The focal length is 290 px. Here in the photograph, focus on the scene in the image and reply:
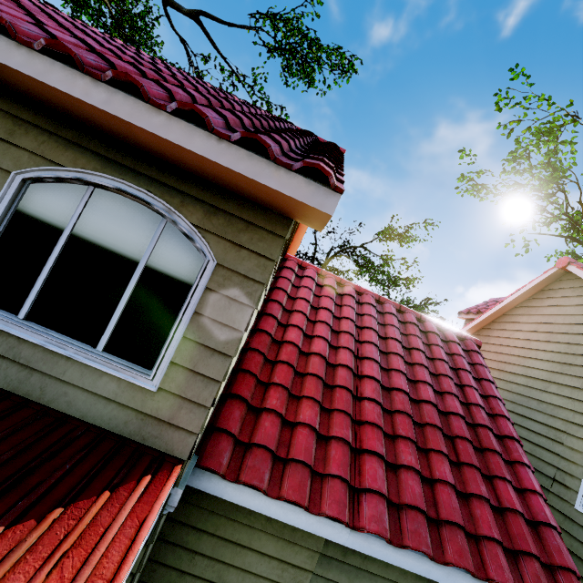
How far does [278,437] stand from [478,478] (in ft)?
10.2

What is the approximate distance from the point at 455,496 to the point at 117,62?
6.39m

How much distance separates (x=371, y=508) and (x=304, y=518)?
0.81 metres

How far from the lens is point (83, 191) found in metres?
2.77

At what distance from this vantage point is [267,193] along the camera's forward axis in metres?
2.56

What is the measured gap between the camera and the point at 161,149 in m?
2.61

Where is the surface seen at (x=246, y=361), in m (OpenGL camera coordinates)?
(-0.67, -1.03, -4.30)

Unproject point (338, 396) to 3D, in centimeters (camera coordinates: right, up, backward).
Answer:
(72, -161, -445)

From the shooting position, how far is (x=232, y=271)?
111 inches

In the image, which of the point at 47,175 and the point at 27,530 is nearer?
the point at 27,530

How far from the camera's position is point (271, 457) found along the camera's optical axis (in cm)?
349

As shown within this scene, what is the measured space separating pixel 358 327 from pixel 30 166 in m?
5.39

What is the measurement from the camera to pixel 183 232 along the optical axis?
2.81 meters

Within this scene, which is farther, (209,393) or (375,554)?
(375,554)

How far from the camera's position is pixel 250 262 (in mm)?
2826

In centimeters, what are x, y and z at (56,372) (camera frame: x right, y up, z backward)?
(-207, -71, -257)

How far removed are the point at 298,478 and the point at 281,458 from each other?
0.99 ft

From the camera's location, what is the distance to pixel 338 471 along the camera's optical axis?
3590 mm

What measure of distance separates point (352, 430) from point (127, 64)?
513 centimetres

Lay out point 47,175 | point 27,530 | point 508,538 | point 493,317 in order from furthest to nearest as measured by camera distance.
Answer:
point 493,317, point 508,538, point 47,175, point 27,530

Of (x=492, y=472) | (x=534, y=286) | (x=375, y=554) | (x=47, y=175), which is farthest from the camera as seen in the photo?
(x=534, y=286)

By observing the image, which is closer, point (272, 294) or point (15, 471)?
point (15, 471)

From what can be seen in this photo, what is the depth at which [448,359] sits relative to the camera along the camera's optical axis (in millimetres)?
6328
